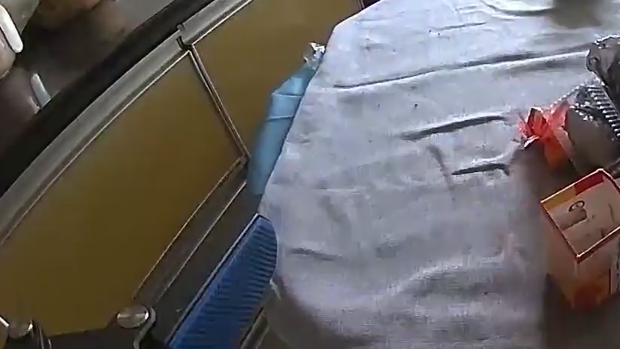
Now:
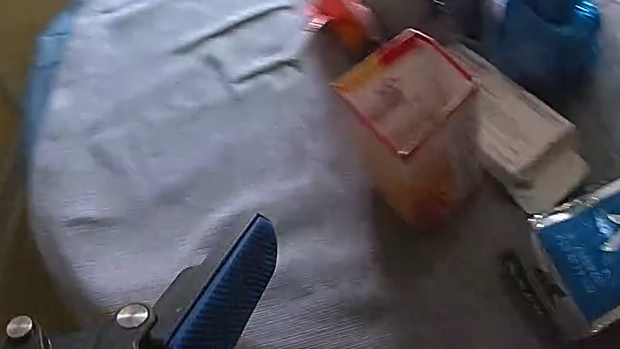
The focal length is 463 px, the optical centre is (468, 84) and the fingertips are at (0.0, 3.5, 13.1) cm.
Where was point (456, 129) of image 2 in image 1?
[619, 243]
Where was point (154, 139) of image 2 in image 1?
[377, 204]
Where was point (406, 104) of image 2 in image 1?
[587, 220]
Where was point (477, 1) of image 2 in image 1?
out of view
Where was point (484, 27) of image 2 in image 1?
out of view
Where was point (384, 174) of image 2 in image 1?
[560, 267]
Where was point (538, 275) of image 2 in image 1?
out of view
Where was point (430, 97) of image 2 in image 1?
[604, 218]
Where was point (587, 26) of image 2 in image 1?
out of view
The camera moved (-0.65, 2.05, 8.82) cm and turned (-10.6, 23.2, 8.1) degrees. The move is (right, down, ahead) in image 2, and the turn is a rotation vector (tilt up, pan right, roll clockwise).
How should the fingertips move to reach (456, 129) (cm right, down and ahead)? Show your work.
Same point in image 1: (619, 243)
Lens distortion: too large to triangulate
Depth ≈ 19.6 cm
Right of the camera = (x − centre x) × depth ÷ focal length = (456 − 468) × 19.6 ÷ 463 = -0.5 cm
Down from the camera = (y − centre y) × depth ÷ focal length = (129 − 84) × 19.6 ÷ 463 = 1.9 cm
From the fingertips = (right, down, depth) − fingertips = (-0.5, 1.9, 19.6) − (0.0, 3.5, 13.1) = (-0.5, -1.6, 6.5) cm
Would closing now pinch that exact spot? no
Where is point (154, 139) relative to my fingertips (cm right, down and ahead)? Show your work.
Same point in image 1: (377, 204)
Lens distortion: too large to triangulate
Depth ≈ 26.2 cm
Right of the camera ≈ -21.5 cm
Down from the camera ≈ 3.7 cm
From the fingertips = (right, down, depth) − fingertips = (-21.5, 3.7, 26.2) − (0.0, 3.5, 13.1) = (-21.5, 0.2, 13.1) cm
Would closing now pinch that exact spot? no
